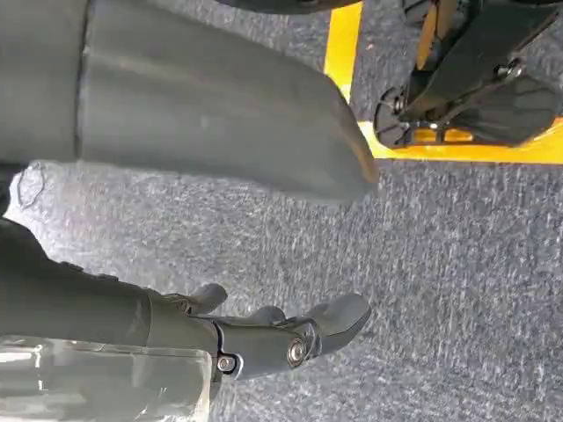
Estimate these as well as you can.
(1) So how far is pixel [89, 206] from pixel [431, 156]? Use m. A rough figure will do.
Solution: 0.97 m
(2) What depth would a depth sensor at the camera report for pixel [401, 367]? Use m. A rough figure will do.
Solution: 0.58 m
(3) Work out how much farther pixel [89, 206] lies from the camera than pixel [377, 290] does. Use m. A rough figure will do.
Solution: 0.51 m
